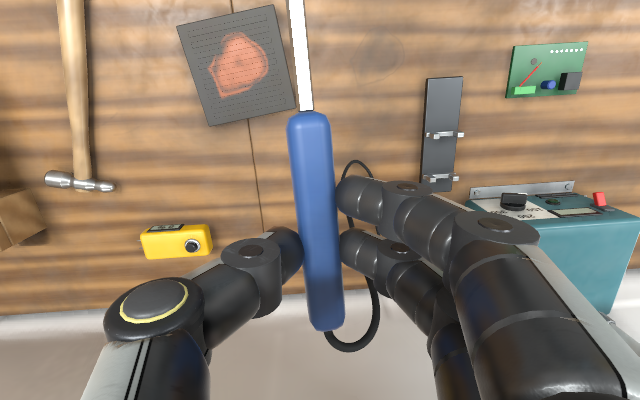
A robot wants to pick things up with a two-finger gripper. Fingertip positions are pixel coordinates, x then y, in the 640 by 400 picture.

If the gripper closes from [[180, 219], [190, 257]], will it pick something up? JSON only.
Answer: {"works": true}

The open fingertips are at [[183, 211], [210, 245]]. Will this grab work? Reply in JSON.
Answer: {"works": false, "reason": "slips"}

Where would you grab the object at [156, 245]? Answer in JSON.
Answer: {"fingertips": [[173, 220], [183, 257]]}

